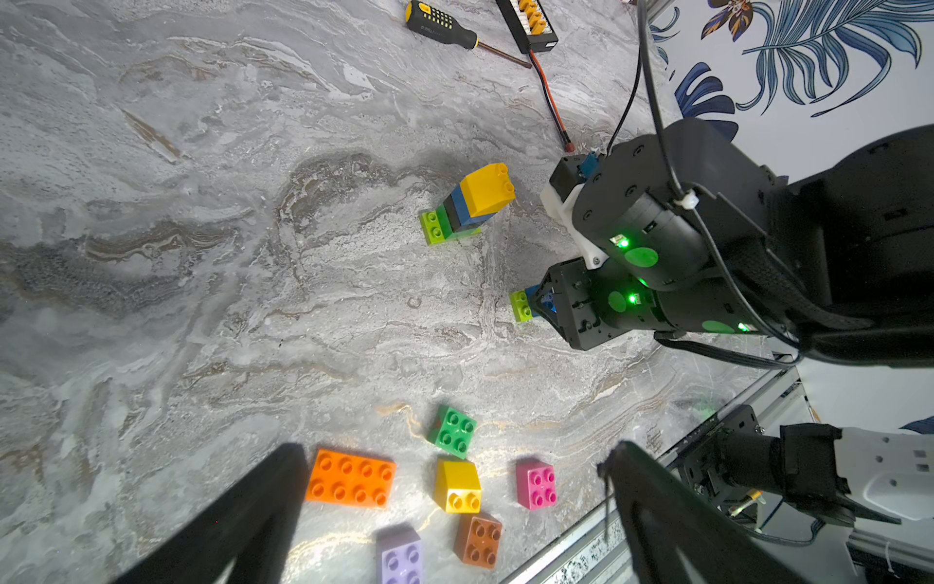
Give me the direct distance from the small green brick at [452, 430] to the yellow brick at [488, 189].
A. 40.4 centimetres
B. 81.5 centimetres
C. 20.0 centimetres
C
In the real world, how wide is the yellow brick at [488, 189]?
A. 4.0 centimetres
B. 2.7 centimetres
A
